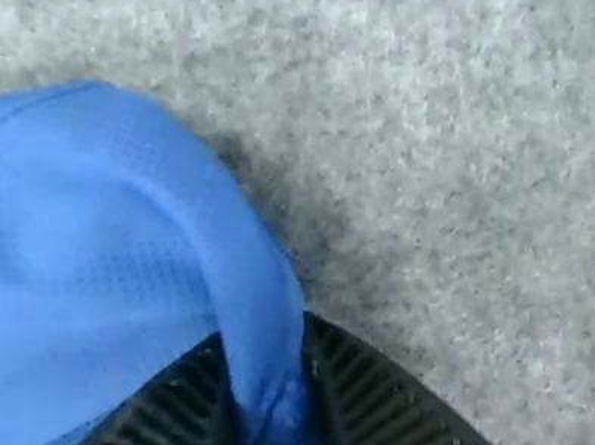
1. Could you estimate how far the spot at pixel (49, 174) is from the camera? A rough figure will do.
113 mm
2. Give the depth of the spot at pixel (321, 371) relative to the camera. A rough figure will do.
112 mm
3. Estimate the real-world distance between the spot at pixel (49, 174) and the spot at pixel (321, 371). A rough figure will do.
54 mm
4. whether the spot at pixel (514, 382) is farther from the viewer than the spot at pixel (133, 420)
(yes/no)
yes
